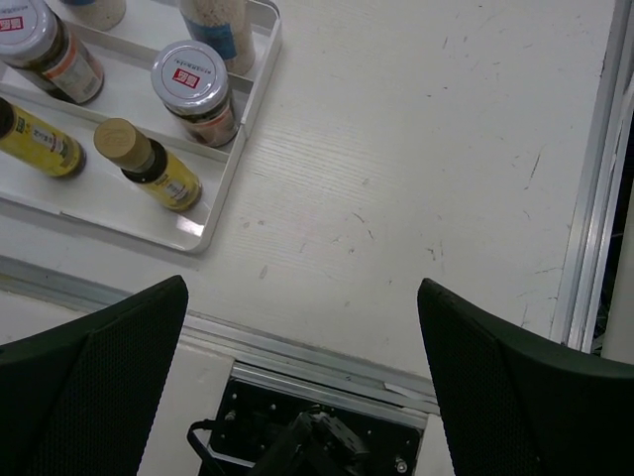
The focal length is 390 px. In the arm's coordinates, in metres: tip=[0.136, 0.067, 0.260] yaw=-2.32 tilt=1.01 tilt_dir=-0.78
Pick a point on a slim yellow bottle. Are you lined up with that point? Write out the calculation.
Slim yellow bottle: at (144, 161)
Spot straight below the gripper: (300, 290)
Error right in the image: about -0.112 m
Error up in the image: about 0.090 m
Image right, in the arm's axes = (cos(yaw), sin(yaw)) = (cos(-2.32), sin(-2.32)) = (-0.681, -0.732)
Image up, in the arm's axes = (-sin(yaw), cos(yaw)) = (0.732, -0.681)
Move = error right * image right + error up * image up = -0.112 * (-0.681, -0.732) + 0.090 * (0.732, -0.681) = (0.142, 0.021) m
Goal = tip + move = (0.136, 0.067) + (0.142, 0.021) = (0.278, 0.088) m
Distance to move = sqrt(0.142^2 + 0.021^2) = 0.144 m
Lined up (within 0.02 m)? 0.144 >= 0.02, so no
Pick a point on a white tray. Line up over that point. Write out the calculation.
White tray: at (100, 198)
Spot straight below the gripper: (300, 290)
Error right in the image: about -0.207 m
Error up in the image: about 0.092 m
Image right, in the arm's axes = (cos(yaw), sin(yaw)) = (cos(-2.32), sin(-2.32)) = (-0.681, -0.732)
Image up, in the arm's axes = (-sin(yaw), cos(yaw)) = (0.732, -0.681)
Move = error right * image right + error up * image up = -0.207 * (-0.681, -0.732) + 0.092 * (0.732, -0.681) = (0.208, 0.089) m
Goal = tip + move = (0.136, 0.067) + (0.208, 0.089) = (0.344, 0.156) m
Distance to move = sqrt(0.208^2 + 0.089^2) = 0.226 m
Lined up before moving (within 0.02 m)? 0.226 >= 0.02, so no
